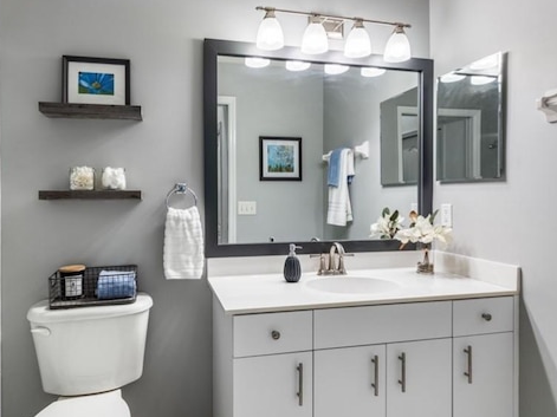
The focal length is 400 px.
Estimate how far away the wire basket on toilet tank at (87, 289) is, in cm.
164.7
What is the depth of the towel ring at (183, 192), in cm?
186.9
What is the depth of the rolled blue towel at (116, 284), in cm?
166.0
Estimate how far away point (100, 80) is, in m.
1.773
